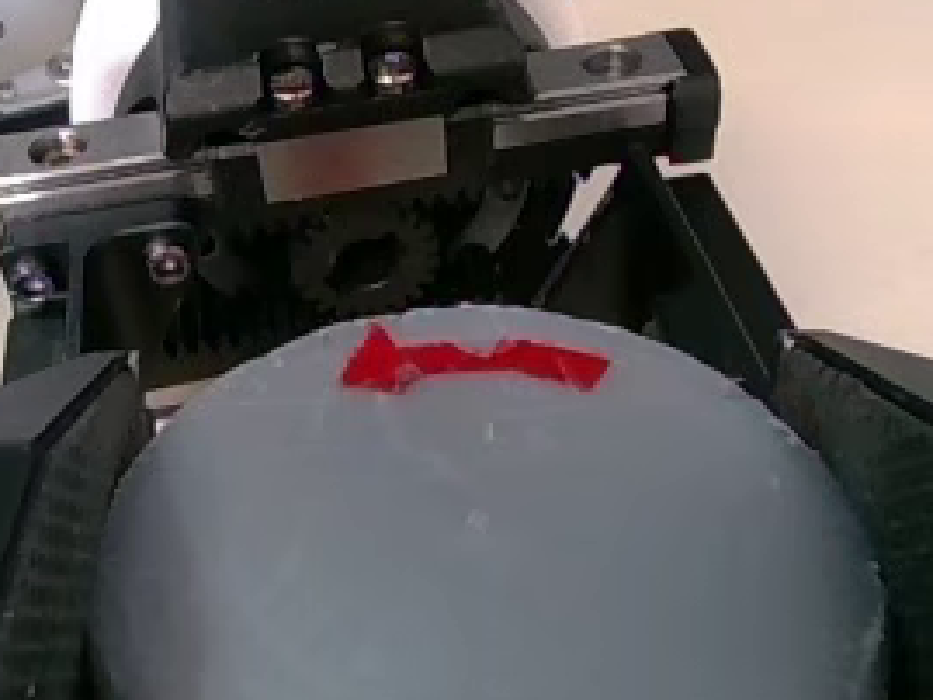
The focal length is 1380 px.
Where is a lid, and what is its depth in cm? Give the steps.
Pixel: (490, 601)
Edge pixels: (98, 651), (875, 651)
Apparent size = 875 - 98 = 777 px
Actual size ≈ 4.3 cm
Distance = focal length × actual size / apparent size = 1380 × 4.3 / 777 = 7.6 cm
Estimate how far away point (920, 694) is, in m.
0.08
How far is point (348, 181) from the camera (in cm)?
13.8
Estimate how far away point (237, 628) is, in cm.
7.5
